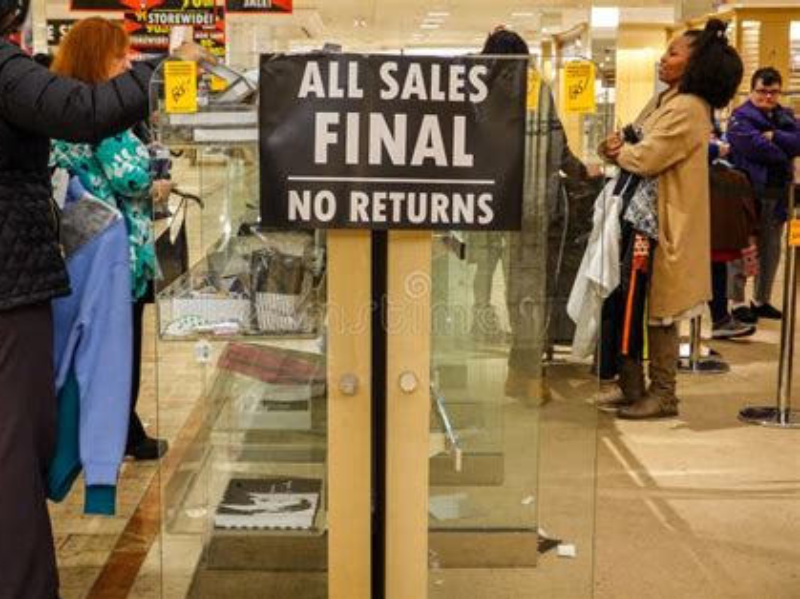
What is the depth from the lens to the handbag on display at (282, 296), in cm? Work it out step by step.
Edges: (277, 249), (277, 334)
Actual size across the line of sight ≈ 18.6 cm
Size in pixels = 334 - 249 = 85 px
Focal length ≈ 1160 px
Depth = focal length * actual size / size in pixels = 1160 * 18.6 / 85 = 253.8 cm
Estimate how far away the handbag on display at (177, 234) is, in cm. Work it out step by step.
Edges: (179, 190), (160, 291)
Actual size across the line of sight ≈ 25.5 cm
Size in pixels = sqrt((179 - 160)^2 + (291 - 190)^2) = 103 px
Depth = focal length * actual size / size in pixels = 1160 * 25.5 / 103 = 287.2 cm
